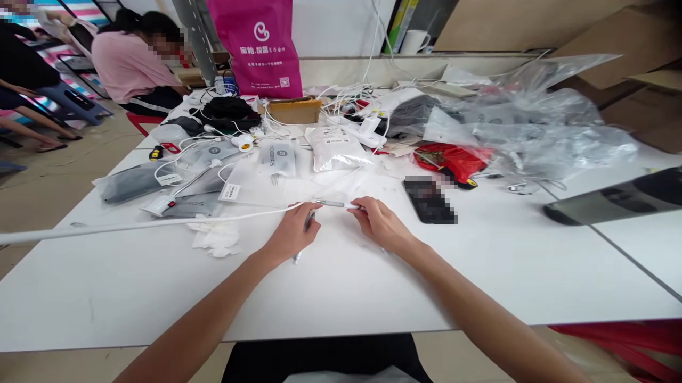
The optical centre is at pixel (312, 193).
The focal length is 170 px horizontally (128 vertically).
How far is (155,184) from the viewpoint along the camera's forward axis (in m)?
0.431

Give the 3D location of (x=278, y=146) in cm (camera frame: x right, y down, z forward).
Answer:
(-10.0, -18.2, 49.0)

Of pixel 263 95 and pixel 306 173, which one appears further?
pixel 263 95

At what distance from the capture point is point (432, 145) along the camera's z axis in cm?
51.1

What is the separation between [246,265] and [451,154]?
0.603 m

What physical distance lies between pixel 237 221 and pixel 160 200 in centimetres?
18.0

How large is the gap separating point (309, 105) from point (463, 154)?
0.506m

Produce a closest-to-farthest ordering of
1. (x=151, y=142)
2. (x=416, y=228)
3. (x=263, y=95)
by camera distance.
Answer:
(x=416, y=228) < (x=151, y=142) < (x=263, y=95)

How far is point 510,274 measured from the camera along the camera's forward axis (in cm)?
35.2

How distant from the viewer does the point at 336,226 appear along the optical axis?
0.375 meters

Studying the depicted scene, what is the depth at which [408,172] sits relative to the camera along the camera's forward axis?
1.636 ft

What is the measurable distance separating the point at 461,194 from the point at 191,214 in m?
0.658

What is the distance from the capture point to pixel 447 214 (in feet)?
1.328

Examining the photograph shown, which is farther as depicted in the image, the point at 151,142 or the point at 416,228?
the point at 151,142

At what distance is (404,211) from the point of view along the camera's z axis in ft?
1.359

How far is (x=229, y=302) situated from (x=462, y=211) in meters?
0.543

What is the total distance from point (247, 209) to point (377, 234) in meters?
0.297

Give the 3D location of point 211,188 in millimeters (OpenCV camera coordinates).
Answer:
(-245, -18, 406)

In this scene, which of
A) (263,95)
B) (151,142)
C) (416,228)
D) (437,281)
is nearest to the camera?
(437,281)

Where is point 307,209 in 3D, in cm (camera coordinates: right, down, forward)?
(-1.0, 4.1, 33.4)

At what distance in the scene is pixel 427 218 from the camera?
1.311ft

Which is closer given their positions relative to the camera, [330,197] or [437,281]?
[437,281]

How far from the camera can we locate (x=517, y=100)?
491mm
